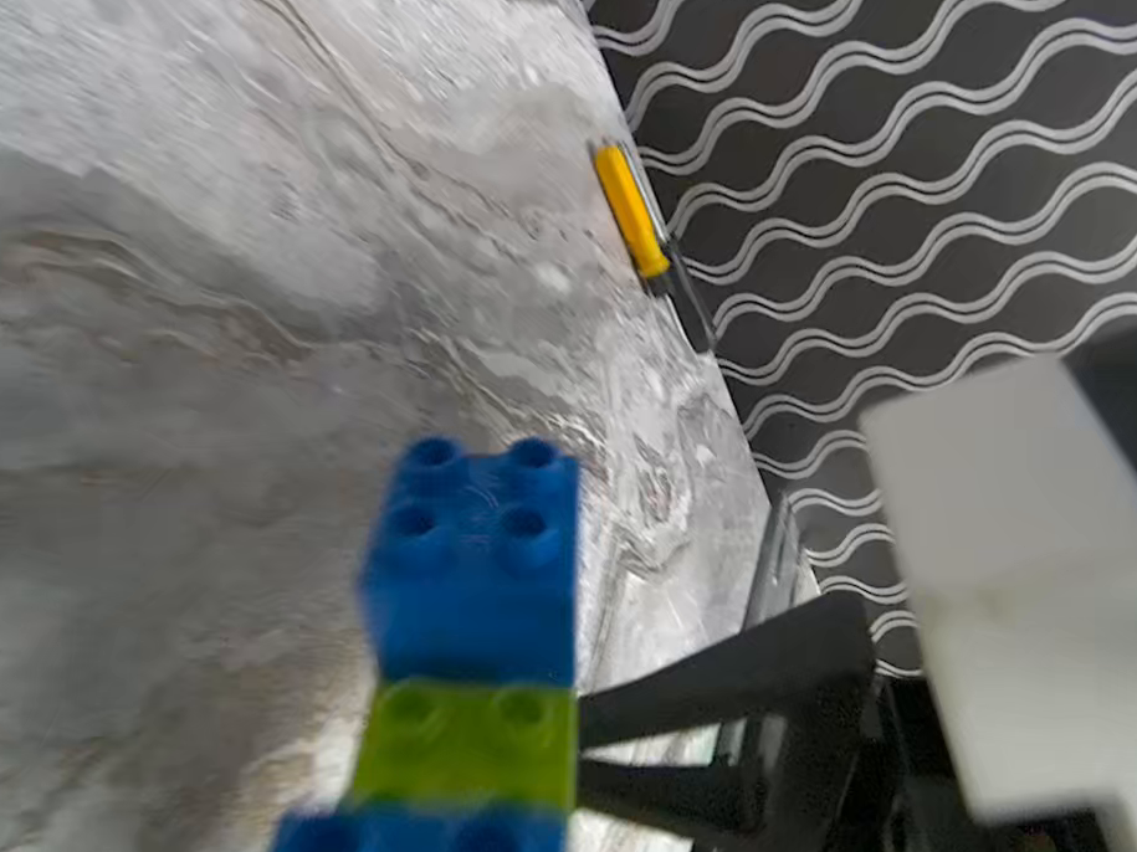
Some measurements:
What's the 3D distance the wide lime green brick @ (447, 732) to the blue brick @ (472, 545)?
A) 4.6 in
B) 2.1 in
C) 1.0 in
C

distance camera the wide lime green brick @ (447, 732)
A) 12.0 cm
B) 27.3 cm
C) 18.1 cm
A

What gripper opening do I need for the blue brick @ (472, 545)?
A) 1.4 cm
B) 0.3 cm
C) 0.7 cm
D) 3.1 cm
D

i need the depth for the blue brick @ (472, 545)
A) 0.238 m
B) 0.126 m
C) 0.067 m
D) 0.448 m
B

